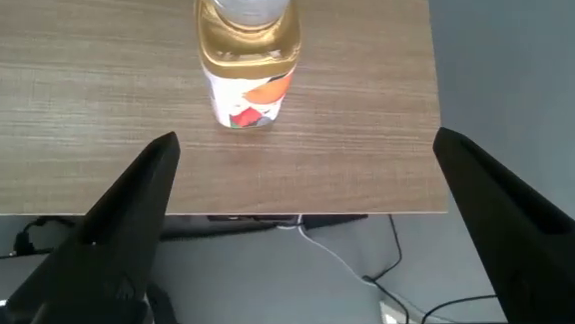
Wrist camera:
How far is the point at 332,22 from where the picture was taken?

35.1 centimetres.

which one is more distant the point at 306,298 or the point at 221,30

The point at 306,298.

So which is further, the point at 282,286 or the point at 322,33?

The point at 282,286.

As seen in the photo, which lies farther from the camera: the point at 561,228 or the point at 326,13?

The point at 326,13.

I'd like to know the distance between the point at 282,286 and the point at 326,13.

80.0 centimetres.

